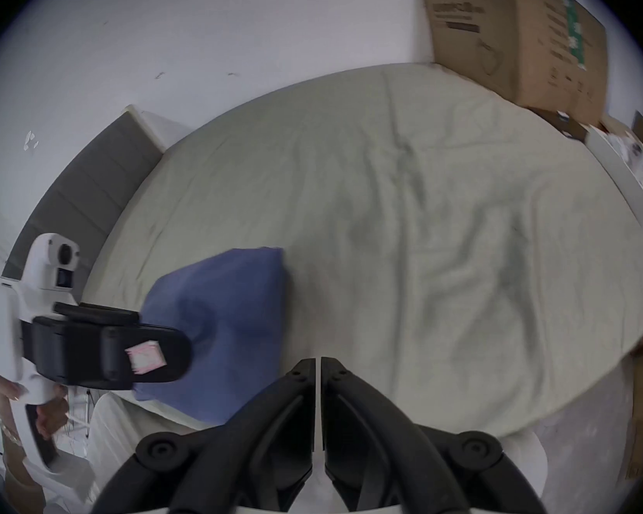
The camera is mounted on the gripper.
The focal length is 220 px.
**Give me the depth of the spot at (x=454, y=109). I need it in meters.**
0.356m.

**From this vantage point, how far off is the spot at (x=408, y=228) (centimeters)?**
22.7cm.

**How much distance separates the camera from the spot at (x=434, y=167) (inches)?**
10.6in.

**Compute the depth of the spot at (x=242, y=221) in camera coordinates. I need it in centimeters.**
31.6cm.

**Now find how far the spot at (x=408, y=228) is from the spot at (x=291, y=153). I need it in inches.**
10.9in.

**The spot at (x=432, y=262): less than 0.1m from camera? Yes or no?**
No.

